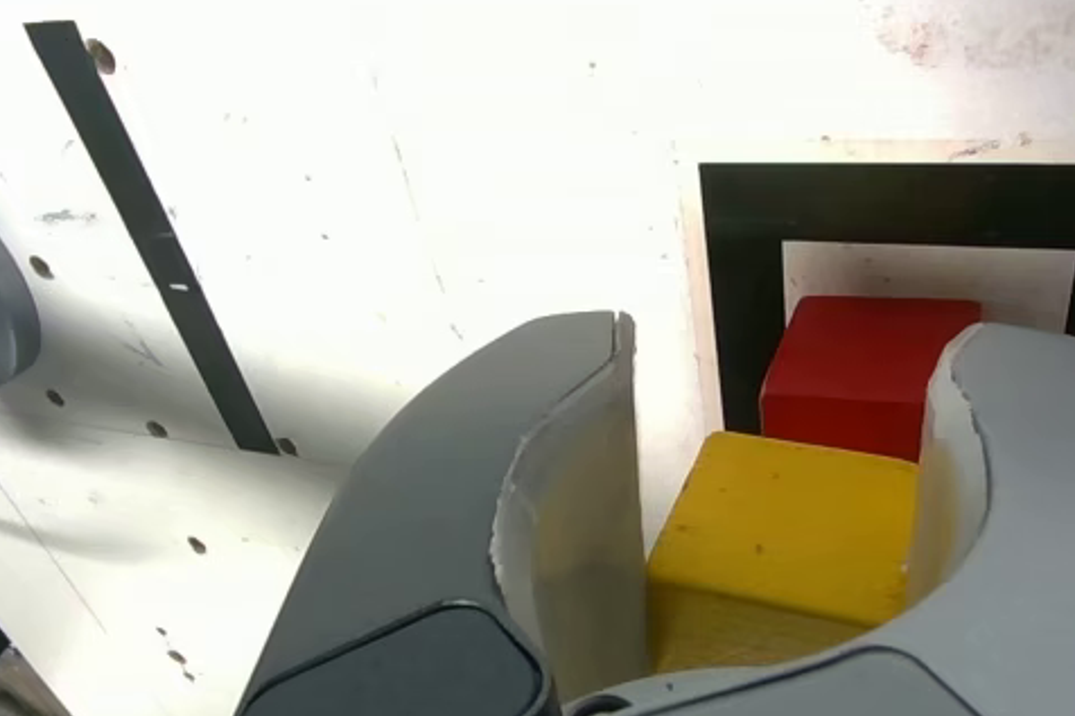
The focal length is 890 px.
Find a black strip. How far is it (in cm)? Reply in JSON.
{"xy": [59, 46], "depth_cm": 24.1}
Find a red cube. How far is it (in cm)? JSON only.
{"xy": [852, 367], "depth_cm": 18.0}
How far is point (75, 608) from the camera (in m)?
0.467
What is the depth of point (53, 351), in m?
0.331
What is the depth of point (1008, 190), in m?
0.176
